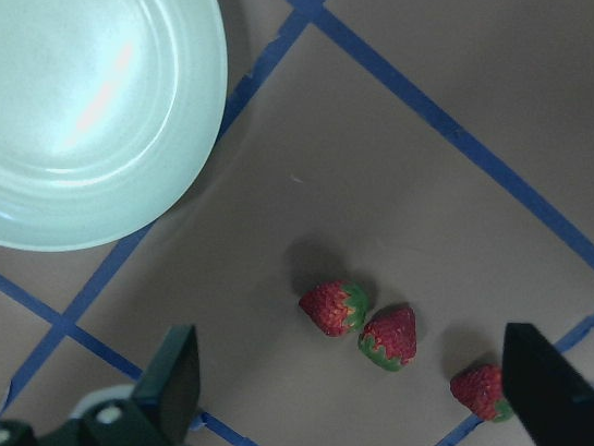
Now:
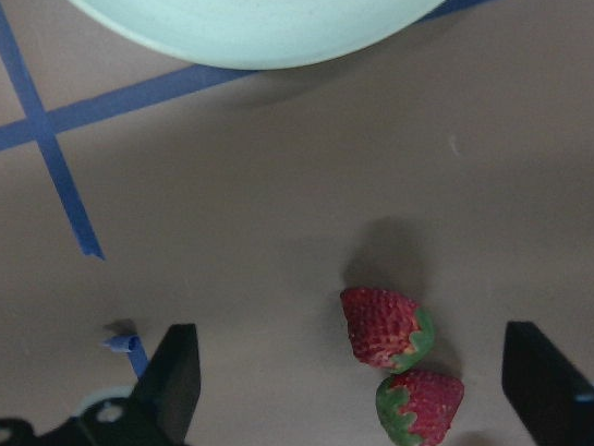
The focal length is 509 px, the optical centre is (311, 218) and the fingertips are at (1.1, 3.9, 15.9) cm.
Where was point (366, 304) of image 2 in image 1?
[311, 301]
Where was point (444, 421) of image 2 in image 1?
[405, 338]
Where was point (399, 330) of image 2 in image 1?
[336, 304]
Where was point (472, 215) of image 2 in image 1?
[337, 208]
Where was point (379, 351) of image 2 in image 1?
[334, 323]
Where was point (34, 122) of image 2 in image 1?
[59, 325]
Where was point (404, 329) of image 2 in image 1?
[339, 302]
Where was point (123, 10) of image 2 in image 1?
[65, 235]
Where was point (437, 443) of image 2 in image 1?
[412, 353]
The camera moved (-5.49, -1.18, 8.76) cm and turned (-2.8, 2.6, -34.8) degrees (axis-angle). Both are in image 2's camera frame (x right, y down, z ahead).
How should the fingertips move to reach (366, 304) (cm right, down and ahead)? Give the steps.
Match in image 1: (311, 301)
Lens distortion: small
Corrected for the turn = (311, 301) rotated by (2.8, -2.6, 34.8) degrees = (249, 256)
Disparity in x = 249 - 366 = -117 px
Pixels from centre = 249 - 311 = -62 px
Depth = (focal length * move right - pixels from centre * move ahead) / disparity = (509 * (-5.49) - (-62) * 8.76) / (-117) = (-2794.41 - (-543.12)) / (-117) = -2251.29 / (-117) = 19.2 cm
Right of the camera = (x - centre x) * depth / focal length = (366 - 311) * 19.2 / 509 = 2.1 cm
Down from the camera = (y - centre y) * depth / focal length = (304 - 218) * 19.2 / 509 = 3.2 cm
From the fingertips = (right, down, depth) - fingertips = (2.1, 3.2, 19.2) - (1.1, 3.9, 15.9) = (1.0, -0.7, 3.3) cm
Between the fingers? no
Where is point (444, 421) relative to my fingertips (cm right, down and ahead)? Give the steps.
Match in image 1: (405, 338)
Lens distortion: small
Corrected for the turn = (405, 338) rotated by (2.8, -2.6, 34.8) degrees = (305, 338)
Disparity in x = 305 - 444 = -139 px
Pixels from centre = 305 - 311 = -6 px
Depth = (focal length * move right - pixels from centre * move ahead) / disparity = (509 * (-5.49) - (-6) * 8.76) / (-139) = (-2794.41 - (-52.56)) / (-139) = -2741.85 / (-139) = 19.7 cm
Right of the camera = (x - centre x) * depth / focal length = (444 - 311) * 19.7 / 509 = 5.1 cm
Down from the camera = (y - centre y) * depth / focal length = (421 - 218) * 19.7 / 509 = 7.9 cm
From the fingertips = (right, down, depth) - fingertips = (5.1, 7.9, 19.7) - (1.1, 3.9, 15.9) = (4.0, 4.0, 3.8) cm
Between the fingers? no
